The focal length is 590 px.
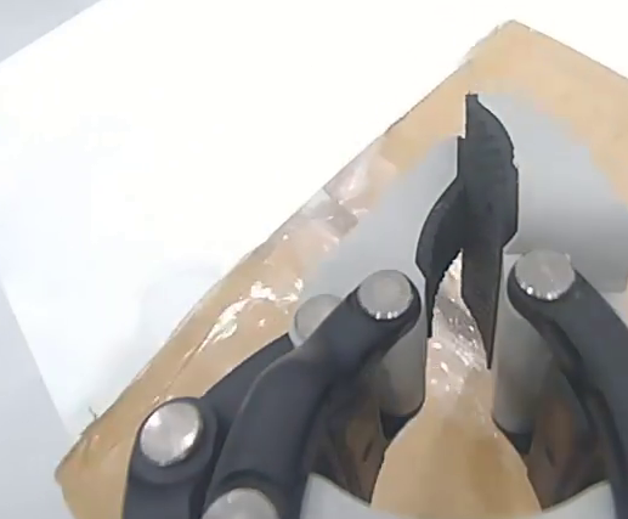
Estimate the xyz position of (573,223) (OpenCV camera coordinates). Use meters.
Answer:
(0.041, -0.005, 0.090)

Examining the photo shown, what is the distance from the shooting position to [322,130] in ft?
1.455

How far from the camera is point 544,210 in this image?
0.091 metres

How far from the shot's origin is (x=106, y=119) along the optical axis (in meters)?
0.511

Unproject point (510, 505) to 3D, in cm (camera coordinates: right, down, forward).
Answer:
(5.2, 6.8, 16.5)

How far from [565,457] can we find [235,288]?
14.7 centimetres

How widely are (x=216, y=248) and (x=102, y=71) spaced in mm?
217

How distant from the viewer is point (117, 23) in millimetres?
556

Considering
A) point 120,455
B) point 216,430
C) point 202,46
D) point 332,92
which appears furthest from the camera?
point 202,46

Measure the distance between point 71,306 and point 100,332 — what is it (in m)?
0.032

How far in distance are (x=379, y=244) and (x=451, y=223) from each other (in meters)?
0.016

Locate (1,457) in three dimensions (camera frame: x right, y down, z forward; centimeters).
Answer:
(-48.2, 30.4, 112.5)

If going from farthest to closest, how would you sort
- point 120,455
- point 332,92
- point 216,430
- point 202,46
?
point 202,46 > point 332,92 > point 120,455 > point 216,430

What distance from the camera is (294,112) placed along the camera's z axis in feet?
1.505

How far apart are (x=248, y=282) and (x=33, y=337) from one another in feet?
0.955

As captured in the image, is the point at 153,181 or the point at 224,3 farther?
the point at 224,3

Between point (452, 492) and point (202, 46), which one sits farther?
point (202, 46)

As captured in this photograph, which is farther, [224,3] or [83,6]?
[83,6]

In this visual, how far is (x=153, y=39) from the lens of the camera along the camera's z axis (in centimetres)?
53.4

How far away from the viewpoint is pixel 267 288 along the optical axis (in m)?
0.210

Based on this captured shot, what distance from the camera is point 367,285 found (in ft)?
0.294

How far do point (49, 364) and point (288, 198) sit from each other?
17.9 centimetres

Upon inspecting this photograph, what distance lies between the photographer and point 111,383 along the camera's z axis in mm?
421
